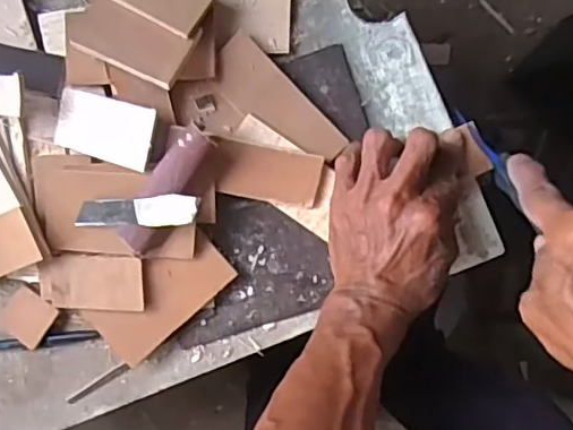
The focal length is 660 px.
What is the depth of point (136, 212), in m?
0.459
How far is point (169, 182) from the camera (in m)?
0.451
